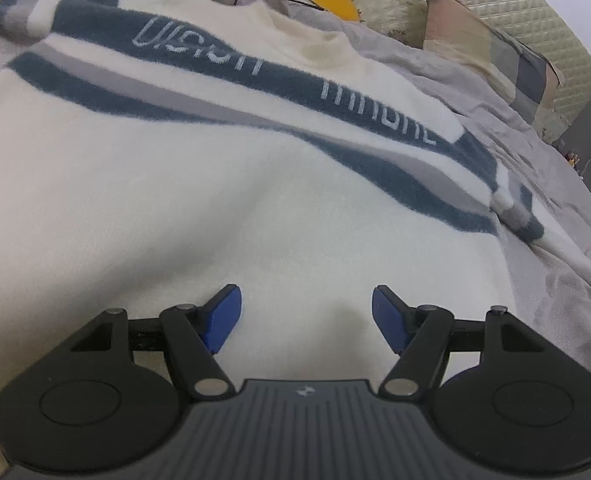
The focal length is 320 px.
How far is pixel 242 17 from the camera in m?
0.373

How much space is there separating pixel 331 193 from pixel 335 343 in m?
0.110

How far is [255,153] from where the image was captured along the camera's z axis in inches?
8.41

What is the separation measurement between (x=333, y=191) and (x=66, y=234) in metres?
0.183

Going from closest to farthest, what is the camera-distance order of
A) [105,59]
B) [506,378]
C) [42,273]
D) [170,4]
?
[506,378], [42,273], [105,59], [170,4]

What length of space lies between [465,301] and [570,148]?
1.701m

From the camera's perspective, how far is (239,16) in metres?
0.371

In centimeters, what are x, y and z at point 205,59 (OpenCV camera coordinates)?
(-8.8, -17.1, 26.7)

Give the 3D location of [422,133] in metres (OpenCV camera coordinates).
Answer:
(0.139, -0.116, 0.324)

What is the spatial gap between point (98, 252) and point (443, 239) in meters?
0.269

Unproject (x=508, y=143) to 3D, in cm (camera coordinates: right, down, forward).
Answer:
(50.9, -22.5, 62.7)

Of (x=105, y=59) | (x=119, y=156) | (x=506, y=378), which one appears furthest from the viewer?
(x=105, y=59)

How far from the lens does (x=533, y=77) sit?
837mm

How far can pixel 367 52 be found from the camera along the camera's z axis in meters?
0.518

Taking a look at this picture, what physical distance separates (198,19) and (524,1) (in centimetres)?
117.6

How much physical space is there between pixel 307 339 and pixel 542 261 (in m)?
0.385

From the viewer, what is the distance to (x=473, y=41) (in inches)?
29.51

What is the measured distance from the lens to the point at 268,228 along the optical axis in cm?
20.3

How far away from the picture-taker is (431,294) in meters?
0.228

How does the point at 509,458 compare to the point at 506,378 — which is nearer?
the point at 509,458

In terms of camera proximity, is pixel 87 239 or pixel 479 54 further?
pixel 479 54

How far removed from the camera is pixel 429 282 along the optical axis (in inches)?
9.29

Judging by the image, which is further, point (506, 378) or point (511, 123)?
point (511, 123)
